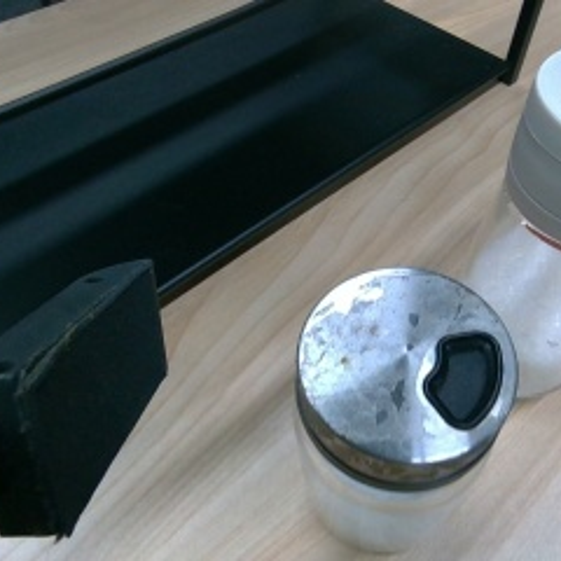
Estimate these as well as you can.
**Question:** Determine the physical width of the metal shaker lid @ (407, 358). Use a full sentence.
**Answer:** The metal shaker lid @ (407, 358) is approximately 4.8 cm in width.

